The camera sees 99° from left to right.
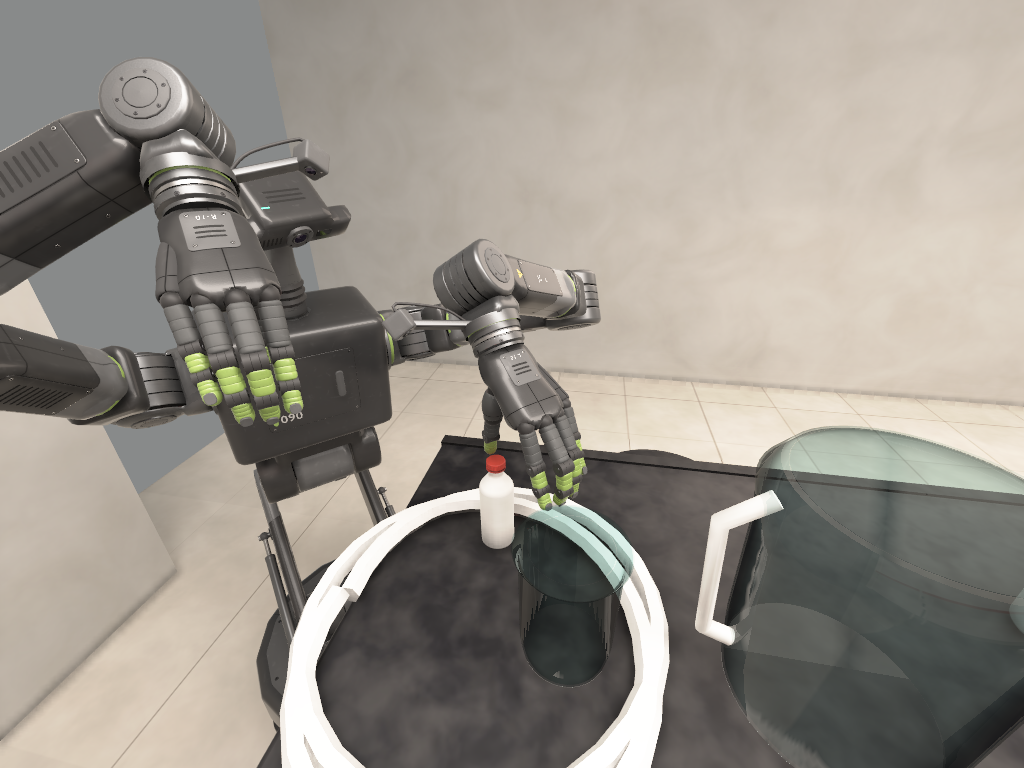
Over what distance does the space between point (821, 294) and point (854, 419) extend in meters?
0.759

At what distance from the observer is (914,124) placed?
2.171 metres

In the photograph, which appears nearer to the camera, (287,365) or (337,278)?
(287,365)

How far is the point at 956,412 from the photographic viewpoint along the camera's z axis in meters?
2.606

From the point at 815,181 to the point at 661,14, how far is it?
1180 mm

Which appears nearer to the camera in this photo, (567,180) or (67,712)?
(67,712)

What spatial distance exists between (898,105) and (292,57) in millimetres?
3273

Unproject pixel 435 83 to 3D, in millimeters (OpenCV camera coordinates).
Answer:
(-436, -1714, 2483)

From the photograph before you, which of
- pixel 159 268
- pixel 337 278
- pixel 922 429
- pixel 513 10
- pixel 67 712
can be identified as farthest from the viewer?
pixel 337 278

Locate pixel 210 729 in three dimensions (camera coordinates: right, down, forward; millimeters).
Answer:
(-812, 931, 1173)

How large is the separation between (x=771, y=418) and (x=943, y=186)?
1452 millimetres

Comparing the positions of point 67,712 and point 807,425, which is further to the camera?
point 807,425

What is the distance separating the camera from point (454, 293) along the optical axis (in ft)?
1.546

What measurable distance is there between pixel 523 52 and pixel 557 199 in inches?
29.87

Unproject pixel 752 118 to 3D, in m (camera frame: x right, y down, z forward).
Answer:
(1.261, -1.392, 2.282)

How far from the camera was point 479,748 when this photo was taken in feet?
1.246

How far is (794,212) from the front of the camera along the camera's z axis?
2434mm

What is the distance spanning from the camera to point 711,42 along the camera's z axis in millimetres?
2177

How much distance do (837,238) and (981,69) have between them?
0.855 meters

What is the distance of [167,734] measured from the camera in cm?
116.3

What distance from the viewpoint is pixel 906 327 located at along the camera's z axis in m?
2.588

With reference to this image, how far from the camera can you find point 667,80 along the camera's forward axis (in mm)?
2278

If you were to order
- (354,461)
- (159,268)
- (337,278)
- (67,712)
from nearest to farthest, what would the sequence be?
(159,268)
(354,461)
(67,712)
(337,278)
